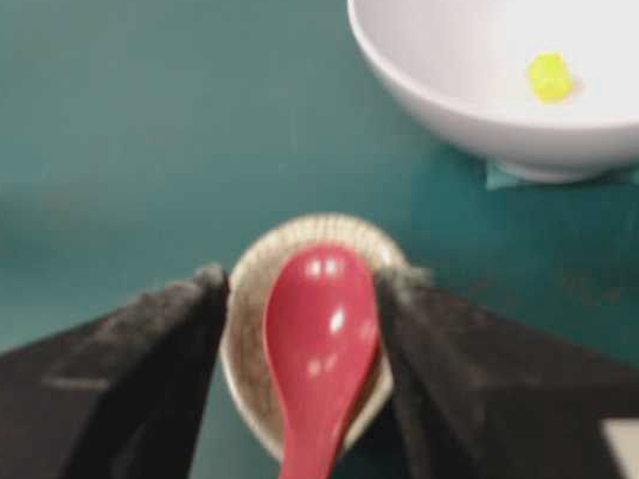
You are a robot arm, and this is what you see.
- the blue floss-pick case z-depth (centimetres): No blue floss-pick case in this image
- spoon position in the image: <319, 321>
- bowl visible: Yes
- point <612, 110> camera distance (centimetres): 29.5
